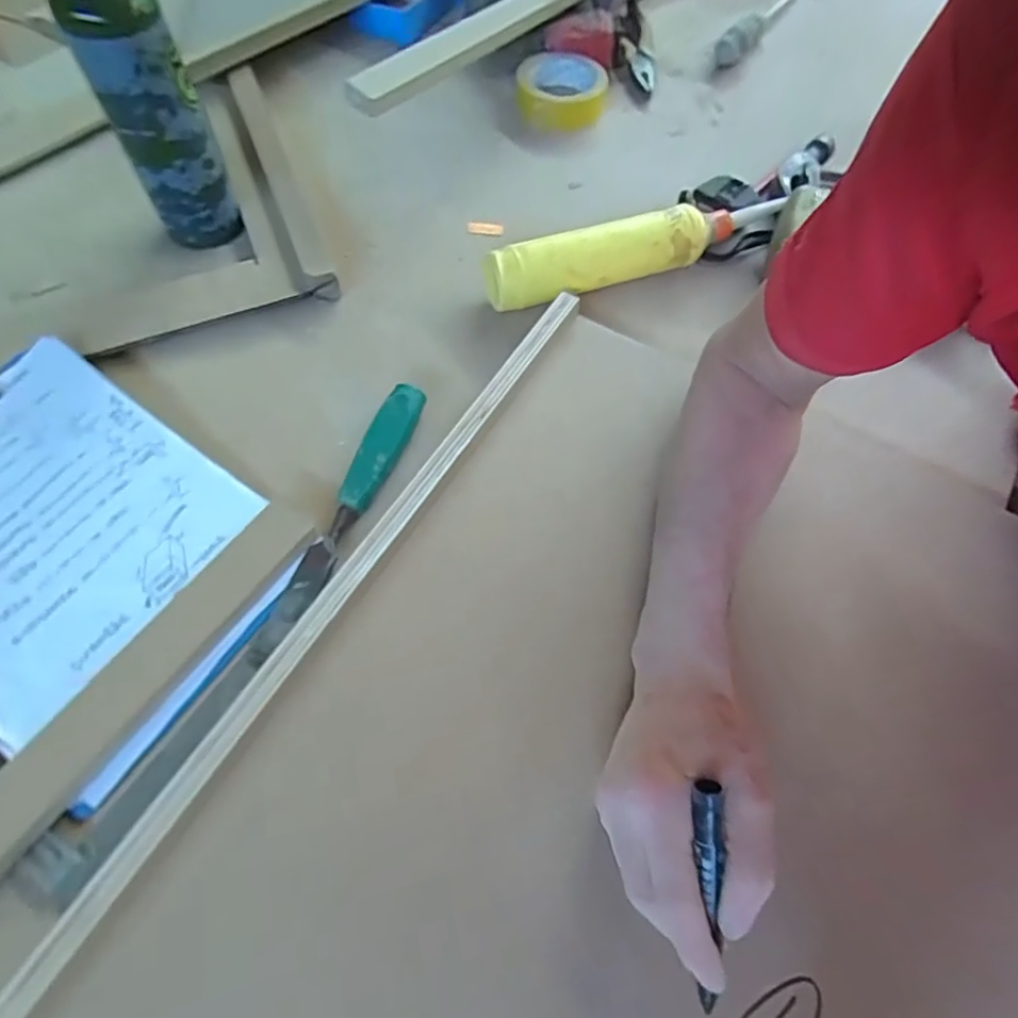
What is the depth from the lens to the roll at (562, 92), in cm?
68.6
